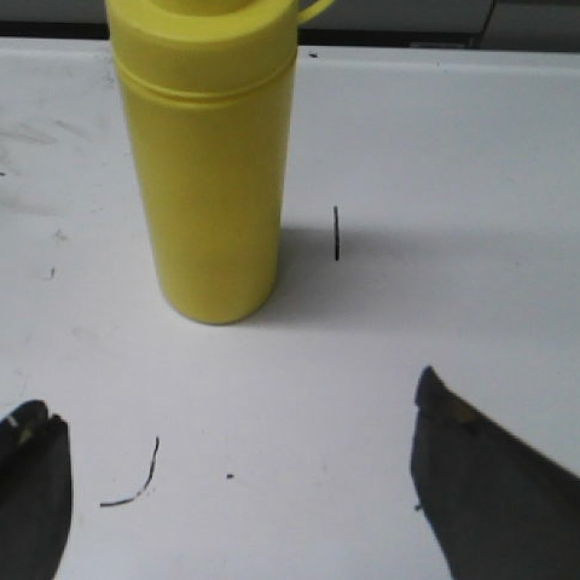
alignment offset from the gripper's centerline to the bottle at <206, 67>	0.009 meters left, 0.067 meters up.
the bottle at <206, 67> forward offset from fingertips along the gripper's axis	0.091 meters.
